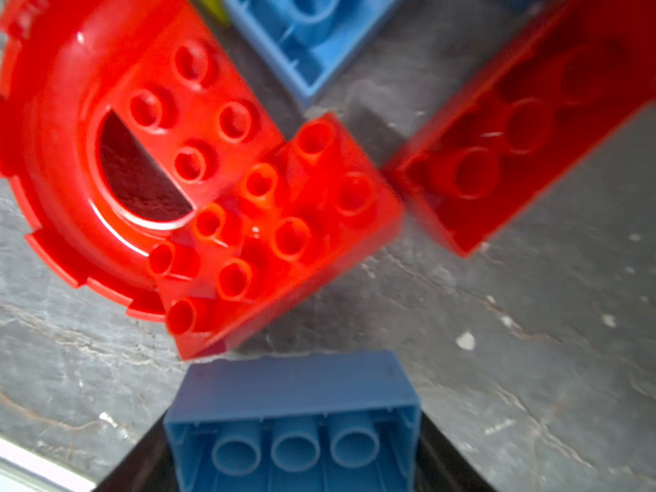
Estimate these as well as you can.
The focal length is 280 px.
how far between the point at [461, 239] and the red brick @ [281, 238]
Answer: ~5.4 centimetres
Of the point at [436, 288] and the red brick @ [281, 238], which one is farther from the camera?
Answer: Looks like the point at [436, 288].
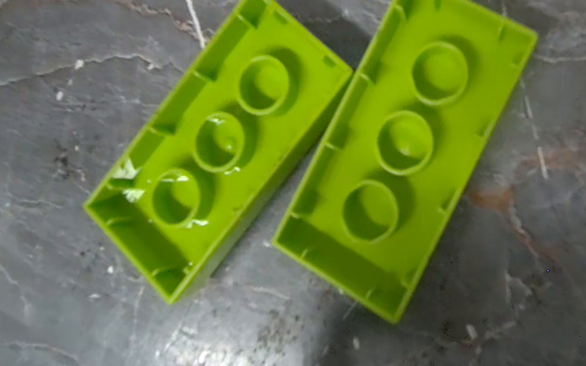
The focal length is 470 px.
how far between the point at [206, 172] and the point at [27, 68]
Answer: ~6.9 centimetres
Of the point at [100, 98] and the point at [247, 92], which one is farther from the camera?
Answer: Looks like the point at [100, 98].
